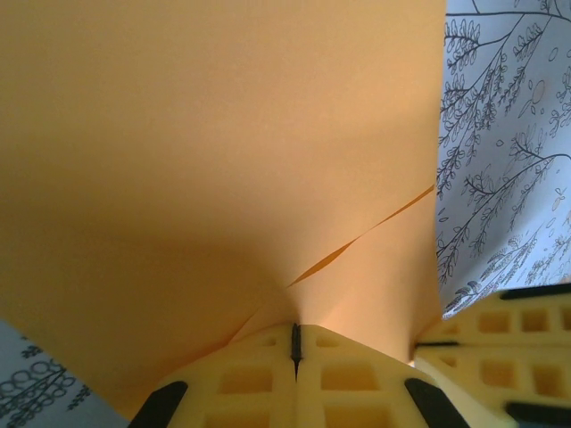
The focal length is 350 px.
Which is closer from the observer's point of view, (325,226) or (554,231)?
(325,226)

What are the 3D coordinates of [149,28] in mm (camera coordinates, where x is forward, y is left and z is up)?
(51, 21, 28)

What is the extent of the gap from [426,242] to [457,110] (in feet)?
0.144

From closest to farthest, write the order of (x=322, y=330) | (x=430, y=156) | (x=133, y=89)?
1. (x=133, y=89)
2. (x=322, y=330)
3. (x=430, y=156)

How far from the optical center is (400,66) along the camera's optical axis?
0.084 m

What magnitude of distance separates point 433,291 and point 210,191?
103 millimetres

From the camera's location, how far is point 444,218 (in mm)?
123

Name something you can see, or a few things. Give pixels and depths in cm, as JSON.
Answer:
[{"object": "cloth", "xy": [508, 134], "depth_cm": 13.0}, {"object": "paper", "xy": [222, 152], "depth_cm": 6.5}]

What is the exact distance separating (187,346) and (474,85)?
109mm

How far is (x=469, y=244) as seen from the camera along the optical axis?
143 millimetres

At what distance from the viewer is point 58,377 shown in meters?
0.061

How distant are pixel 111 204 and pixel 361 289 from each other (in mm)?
74

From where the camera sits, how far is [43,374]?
0.194 ft

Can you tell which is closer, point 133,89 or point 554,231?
point 133,89

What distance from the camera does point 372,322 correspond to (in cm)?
11.3

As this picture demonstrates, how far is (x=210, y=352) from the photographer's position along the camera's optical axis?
7.9 cm

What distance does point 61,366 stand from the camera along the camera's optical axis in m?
0.060

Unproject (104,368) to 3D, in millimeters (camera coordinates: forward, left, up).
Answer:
(65, 35, -29)
